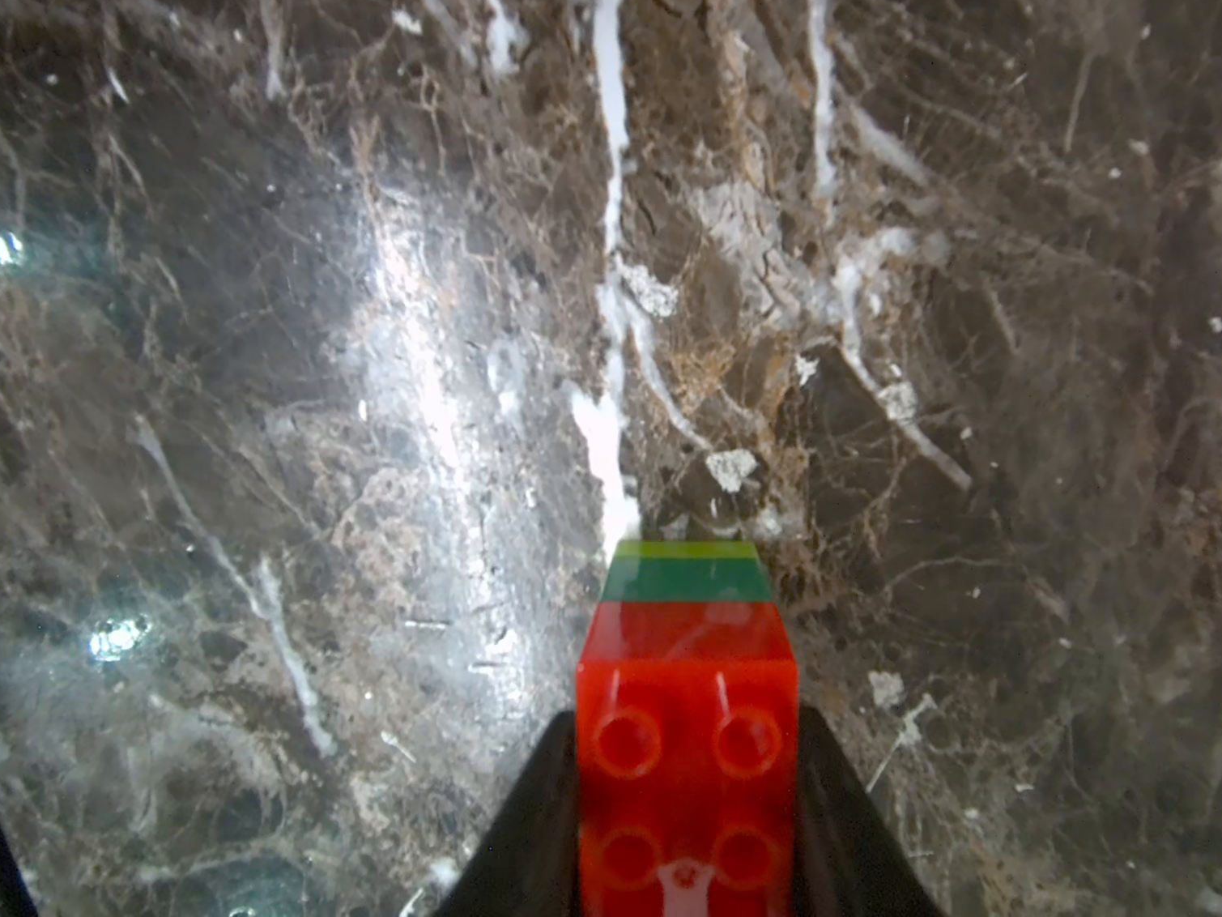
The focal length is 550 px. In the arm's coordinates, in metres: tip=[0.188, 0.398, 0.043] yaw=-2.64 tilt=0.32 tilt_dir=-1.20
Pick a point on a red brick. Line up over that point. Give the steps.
Red brick: pixel (686, 752)
Where the gripper would land: (691, 739)
Gap right in the picture ≈ -0.002 m
Gap up in the picture ≈ 0.009 m, ignoring height (the point only appears below the landing spot because of the viewpoint)
Picture right, in the arm's axes = (cos(yaw), sin(yaw)) = (cos(-2.64), sin(-2.64)) = (-0.877, -0.481)
Picture up, in the arm's axes = (-sin(yaw), cos(yaw)) = (0.481, -0.877)
Move = gap right × picture right + gap up × picture up = -0.002 × (-0.877, -0.481) + 0.009 × (0.481, -0.877) = (0.006, -0.007) m
Target = tip + move = (0.188, 0.398) + (0.006, -0.007) = (0.194, 0.391) m
Length of the move = √(0.006² + (-0.007)²) = 0.009 m
Already lined up (within 0.02 m)? 0.009 < 0.02, so yes
